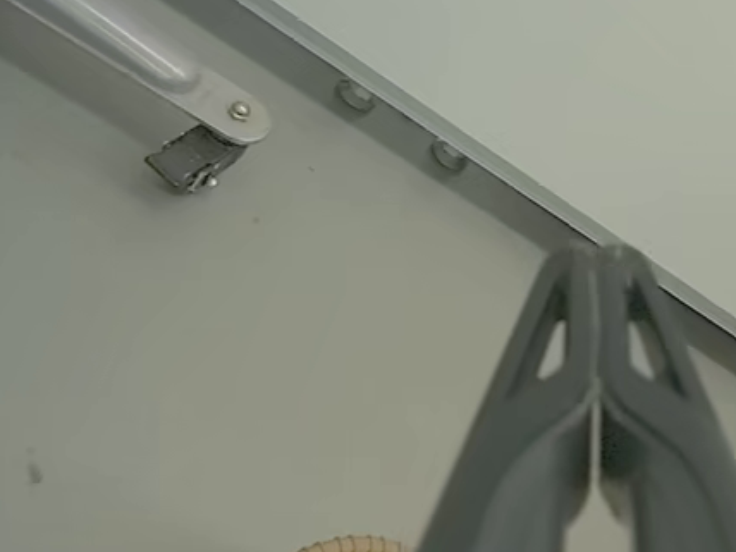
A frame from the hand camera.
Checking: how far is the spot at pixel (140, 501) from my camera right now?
Around 0.540 m.
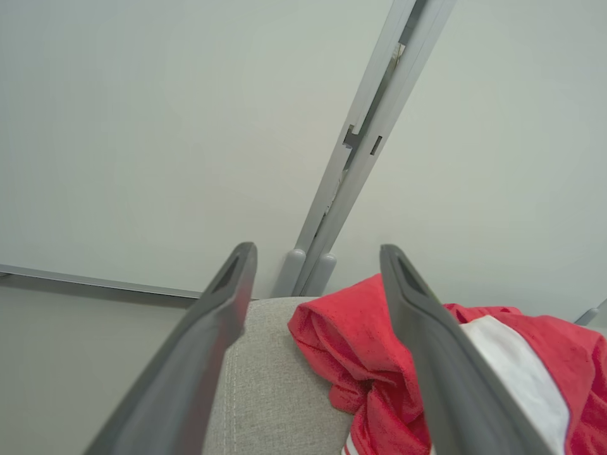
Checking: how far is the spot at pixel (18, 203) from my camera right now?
Around 0.500 m.
